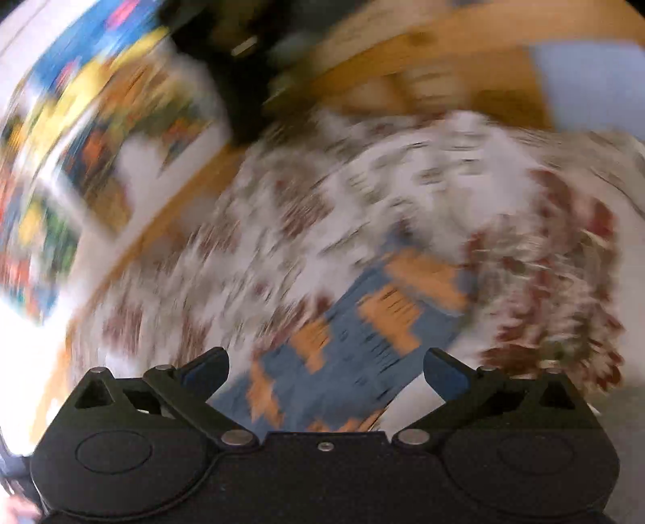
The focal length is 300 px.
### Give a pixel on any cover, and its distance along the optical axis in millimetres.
(281, 225), 568 millimeters

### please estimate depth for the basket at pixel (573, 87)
not in the image

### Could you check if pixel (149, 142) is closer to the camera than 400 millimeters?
no

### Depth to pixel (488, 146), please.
around 213 millimeters

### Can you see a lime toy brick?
no

